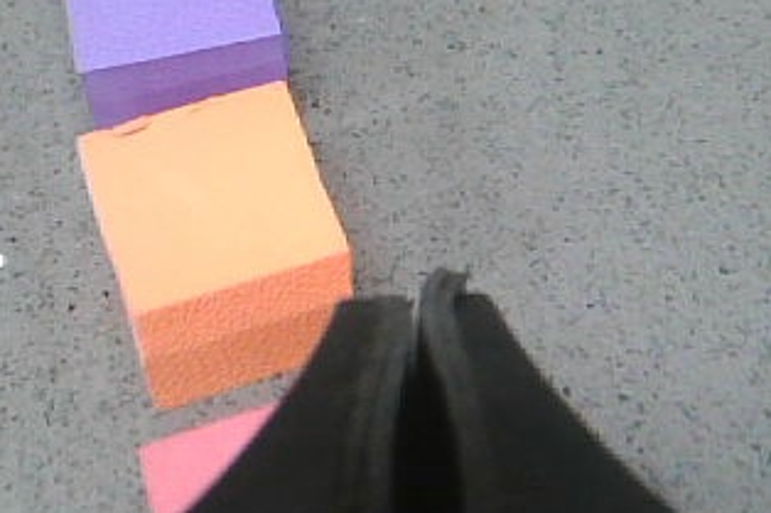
Question: Which way should the gripper drift, right or left, to bump into the orange cube seen at column 224, row 239? Format: JSON
Answer: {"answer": "left"}

Question: Does the right half of the photo contain more or less of the purple cube seen at column 175, row 28 than the left half? Format: JSON
Answer: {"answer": "less"}

